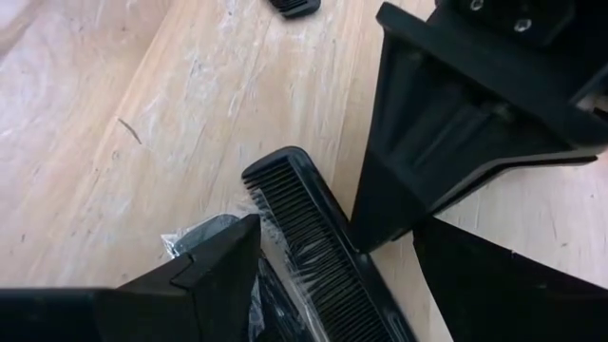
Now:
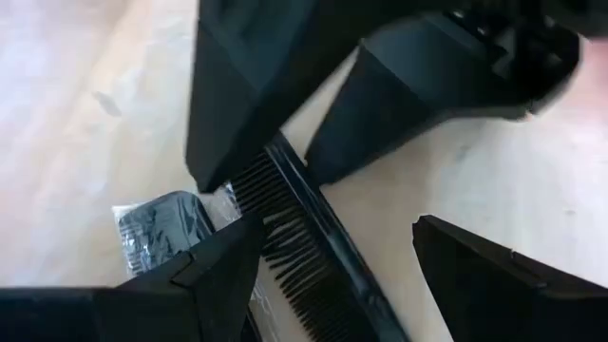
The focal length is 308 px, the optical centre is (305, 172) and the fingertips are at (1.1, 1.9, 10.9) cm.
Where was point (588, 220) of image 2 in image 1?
[576, 252]
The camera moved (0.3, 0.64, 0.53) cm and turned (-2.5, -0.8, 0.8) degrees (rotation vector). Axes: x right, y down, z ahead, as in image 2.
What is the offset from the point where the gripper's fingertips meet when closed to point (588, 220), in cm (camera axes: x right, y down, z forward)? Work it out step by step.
Same point in image 1: (576, 252)
Lens distortion: small
Without the rotation = (576, 252) rotated by (2.5, 0.8, -0.8) degrees = (582, 235)
Parallax in y = 235 - 220 = 15 px
Pixels from centre = 235 - 172 = 63 px
Depth = (focal length * move down - pixels from centre * move ahead) / parallax = (308 * 0.64 - 63 * 0.53) / 15 = (197.12 - 33.39) / 15 = 163.73 / 15 = 10.9 cm
Right of the camera = (x - centre x) * depth / focal length = (588 - 305) * 10.9 / 308 = 10.0 cm
Down from the camera = (y - centre y) * depth / focal length = (220 - 172) * 10.9 / 308 = 1.7 cm
From the fingertips = (right, down, depth) - fingertips = (10.0, 1.7, 10.9) - (1.1, 1.9, 10.9) = (8.9, -0.2, 0.0) cm
Between the fingers? no
